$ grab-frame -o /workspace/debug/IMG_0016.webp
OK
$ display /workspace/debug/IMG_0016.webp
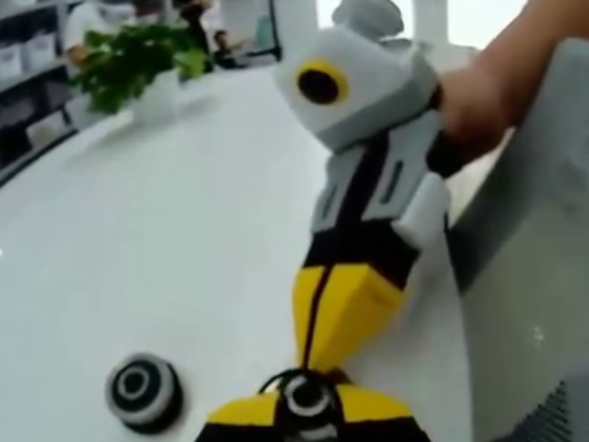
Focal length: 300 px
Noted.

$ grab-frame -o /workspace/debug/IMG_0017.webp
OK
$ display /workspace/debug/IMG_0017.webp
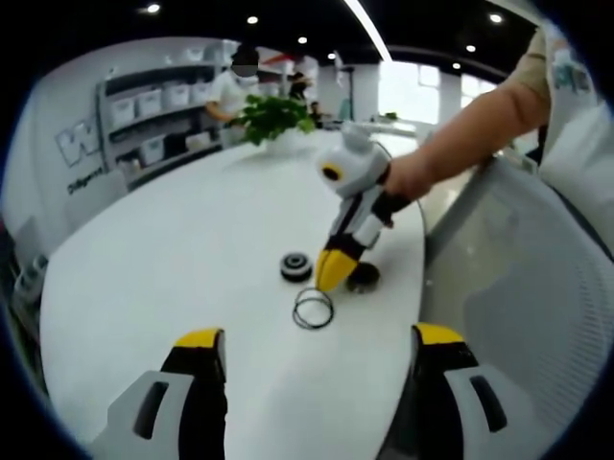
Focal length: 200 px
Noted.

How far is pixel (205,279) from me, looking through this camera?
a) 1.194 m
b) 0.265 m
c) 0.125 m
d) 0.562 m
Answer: b) 0.265 m
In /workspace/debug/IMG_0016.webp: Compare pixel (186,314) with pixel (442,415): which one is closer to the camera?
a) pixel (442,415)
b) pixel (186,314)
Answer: a) pixel (442,415)
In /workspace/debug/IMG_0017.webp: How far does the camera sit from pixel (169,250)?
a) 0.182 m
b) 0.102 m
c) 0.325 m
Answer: c) 0.325 m
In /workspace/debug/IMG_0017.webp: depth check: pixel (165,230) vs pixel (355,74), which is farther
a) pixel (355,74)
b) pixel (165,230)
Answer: a) pixel (355,74)
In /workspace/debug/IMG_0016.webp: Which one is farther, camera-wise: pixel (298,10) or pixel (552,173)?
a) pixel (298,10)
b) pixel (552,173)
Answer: a) pixel (298,10)
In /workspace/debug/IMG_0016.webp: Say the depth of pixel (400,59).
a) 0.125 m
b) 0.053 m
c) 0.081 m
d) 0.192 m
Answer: a) 0.125 m
